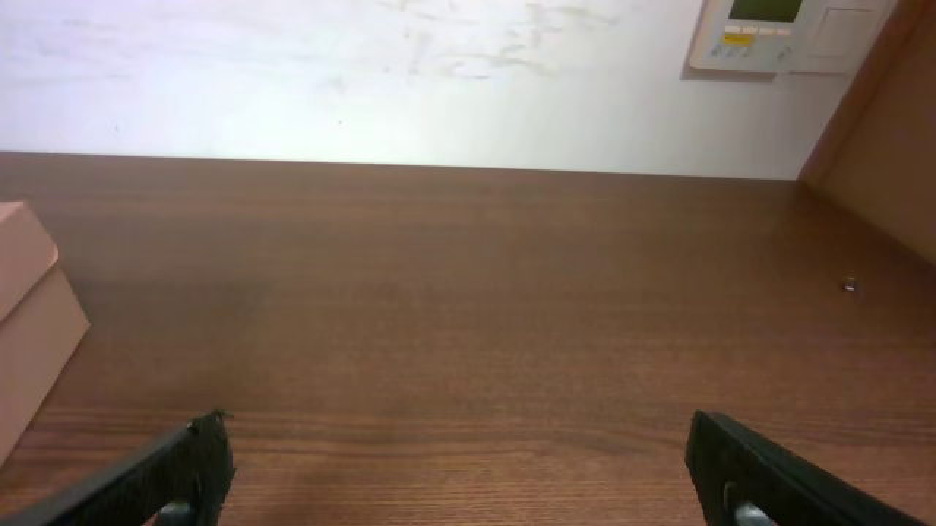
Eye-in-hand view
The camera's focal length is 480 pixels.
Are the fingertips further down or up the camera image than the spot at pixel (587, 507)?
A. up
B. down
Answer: A
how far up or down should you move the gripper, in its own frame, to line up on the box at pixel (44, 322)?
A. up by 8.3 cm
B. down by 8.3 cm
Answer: B
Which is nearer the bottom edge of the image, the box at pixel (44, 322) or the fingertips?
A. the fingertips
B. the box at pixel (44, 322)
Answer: A
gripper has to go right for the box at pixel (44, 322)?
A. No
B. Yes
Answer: A
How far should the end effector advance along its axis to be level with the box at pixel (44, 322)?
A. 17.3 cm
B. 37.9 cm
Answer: A
